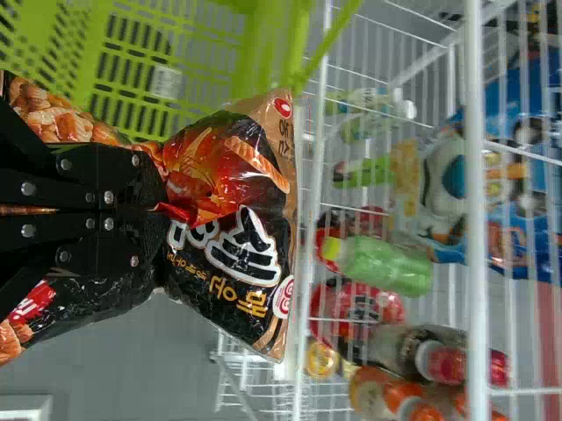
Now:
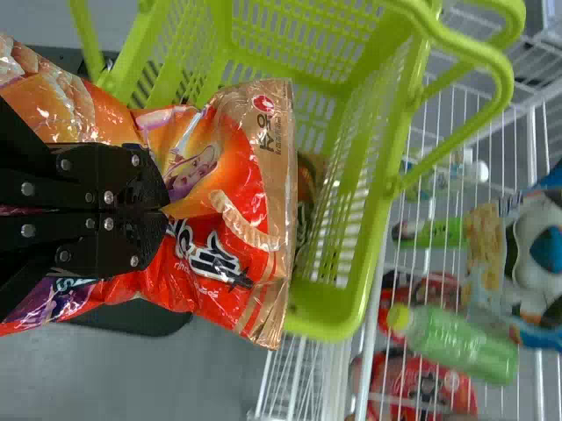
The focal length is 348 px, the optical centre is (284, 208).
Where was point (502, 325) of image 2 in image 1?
[420, 246]
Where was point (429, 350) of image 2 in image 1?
[357, 273]
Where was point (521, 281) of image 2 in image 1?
[432, 206]
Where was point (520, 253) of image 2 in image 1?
[433, 182]
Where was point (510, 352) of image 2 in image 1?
[424, 267]
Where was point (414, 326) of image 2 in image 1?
[344, 254]
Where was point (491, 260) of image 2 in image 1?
[410, 190]
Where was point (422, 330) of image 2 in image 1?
[351, 257]
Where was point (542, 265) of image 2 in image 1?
[449, 191]
